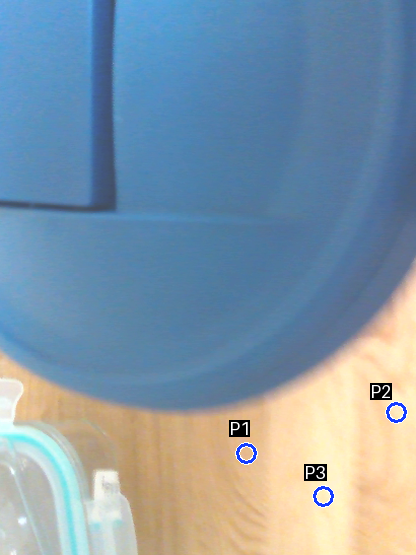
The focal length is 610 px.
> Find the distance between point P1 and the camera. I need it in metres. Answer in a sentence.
In this image, the depth of point P1 is roughly 0.351 m.
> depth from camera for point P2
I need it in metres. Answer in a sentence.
From the viewpoint of this photo, point P2 is 0.312 m away.
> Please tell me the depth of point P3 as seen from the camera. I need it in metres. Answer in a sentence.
The z-distance from the camera to point P3 is 0.333 m.
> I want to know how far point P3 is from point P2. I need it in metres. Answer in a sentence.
A straight line from point P3 to point P2 would be 0.063 m long.
